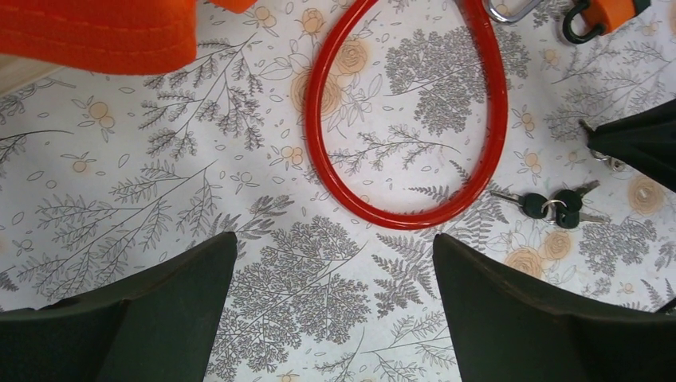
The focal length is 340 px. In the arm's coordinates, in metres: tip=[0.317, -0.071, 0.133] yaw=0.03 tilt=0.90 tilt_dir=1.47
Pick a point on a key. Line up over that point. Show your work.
Key: pixel (531, 202)
Where the gripper would land: (309, 220)
Gap right in the image ≈ 0.193 m
Gap up in the image ≈ 0.015 m
Image right, in the arm's axes = (cos(yaw), sin(yaw)) = (cos(0.03), sin(0.03)) = (1.000, 0.030)
Image up, in the arm's axes = (-sin(yaw), cos(yaw)) = (-0.030, 1.000)
Move = gap right × image right + gap up × image up = 0.193 × (1.000, 0.030) + 0.015 × (-0.030, 1.000) = (0.193, 0.021) m
Goal = tip + move = (0.317, -0.071) + (0.193, 0.021) = (0.510, -0.050) m
Length of the move = √(0.193² + 0.021²) = 0.194 m
Lined up before the move (within 0.02 m)? 0.194 ≥ 0.02, so no
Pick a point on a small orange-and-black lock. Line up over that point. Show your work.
Small orange-and-black lock: pixel (602, 17)
Where the gripper would land: (309, 220)
Gap right in the image ≈ 0.249 m
Gap up in the image ≈ 0.177 m
Image right, in the arm's axes = (cos(yaw), sin(yaw)) = (cos(0.03), sin(0.03)) = (1.000, 0.030)
Image up, in the arm's axes = (-sin(yaw), cos(yaw)) = (-0.030, 1.000)
Move = gap right × image right + gap up × image up = 0.249 × (1.000, 0.030) + 0.177 × (-0.030, 1.000) = (0.244, 0.184) m
Goal = tip + move = (0.317, -0.071) + (0.244, 0.184) = (0.561, 0.113) m
Length of the move = √(0.244² + 0.184²) = 0.306 m
Lined up before the move (within 0.02 m)? 0.306 ≥ 0.02, so no
